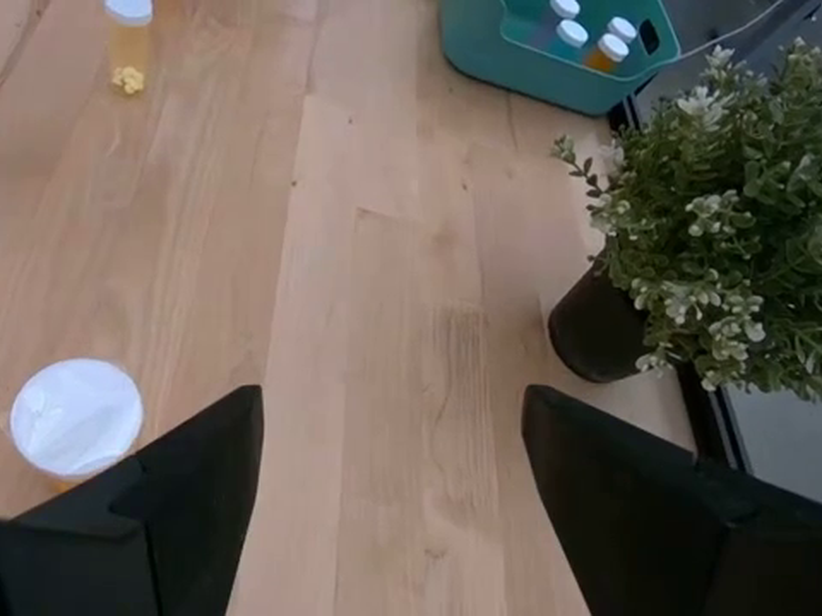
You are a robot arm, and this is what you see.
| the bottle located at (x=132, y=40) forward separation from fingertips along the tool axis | 27.6 centimeters |
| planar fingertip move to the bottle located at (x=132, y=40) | 13.6 centimeters to the left, 9.3 centimeters up |
